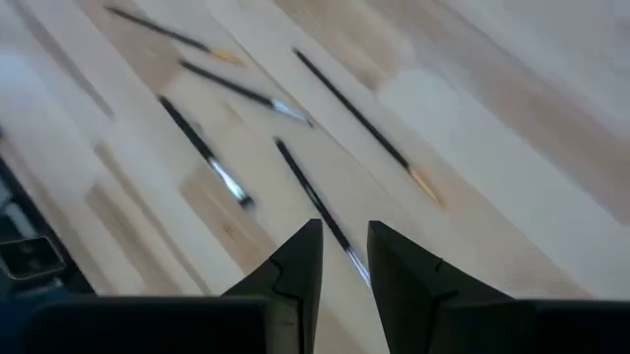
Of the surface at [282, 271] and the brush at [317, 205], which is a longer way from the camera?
The brush at [317, 205], by depth.

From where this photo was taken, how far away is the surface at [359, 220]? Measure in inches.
It's 9.5 inches away.

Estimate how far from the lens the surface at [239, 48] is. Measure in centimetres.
I'd estimate 27.2 centimetres.

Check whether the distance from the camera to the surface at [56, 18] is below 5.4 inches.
No.

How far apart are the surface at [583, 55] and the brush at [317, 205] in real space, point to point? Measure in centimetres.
approx 20.0 centimetres

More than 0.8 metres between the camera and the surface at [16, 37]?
No.

